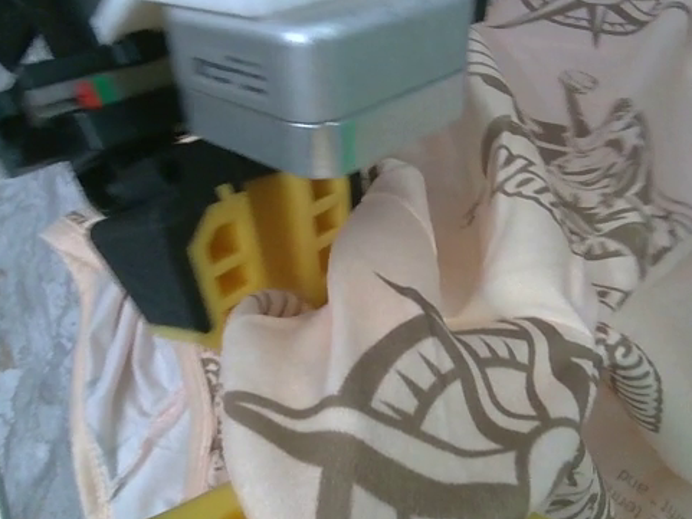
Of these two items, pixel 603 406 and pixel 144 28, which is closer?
pixel 144 28

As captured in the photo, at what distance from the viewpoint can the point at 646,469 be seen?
0.647ft

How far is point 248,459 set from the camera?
0.067m

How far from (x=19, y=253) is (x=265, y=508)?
26.0 cm

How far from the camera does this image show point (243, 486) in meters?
0.065

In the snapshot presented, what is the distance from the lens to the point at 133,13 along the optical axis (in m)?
0.115

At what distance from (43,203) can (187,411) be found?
0.136 meters

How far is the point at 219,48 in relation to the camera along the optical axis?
0.092 metres

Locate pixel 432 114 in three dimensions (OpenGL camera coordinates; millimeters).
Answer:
(15, 26, -100)

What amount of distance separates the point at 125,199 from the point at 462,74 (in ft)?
0.303

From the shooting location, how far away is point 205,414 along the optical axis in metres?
0.223

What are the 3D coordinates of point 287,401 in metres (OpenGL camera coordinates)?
(-0.008, -0.018, -0.071)

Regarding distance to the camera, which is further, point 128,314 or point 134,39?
point 128,314

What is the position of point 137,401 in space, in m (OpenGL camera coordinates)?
(-0.088, -0.060, -0.235)

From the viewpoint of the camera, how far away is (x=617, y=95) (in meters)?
0.244

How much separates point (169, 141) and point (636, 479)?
0.189 m

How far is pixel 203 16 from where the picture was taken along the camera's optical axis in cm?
9.3

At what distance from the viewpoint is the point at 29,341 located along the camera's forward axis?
10.00 inches

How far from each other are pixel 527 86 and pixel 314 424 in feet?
0.746

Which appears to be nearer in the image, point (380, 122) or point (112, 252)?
point (380, 122)

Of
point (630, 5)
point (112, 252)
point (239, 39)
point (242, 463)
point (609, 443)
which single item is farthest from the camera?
point (630, 5)

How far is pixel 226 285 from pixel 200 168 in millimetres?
32

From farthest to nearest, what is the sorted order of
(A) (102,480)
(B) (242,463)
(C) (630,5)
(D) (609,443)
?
(C) (630,5) > (A) (102,480) > (D) (609,443) > (B) (242,463)
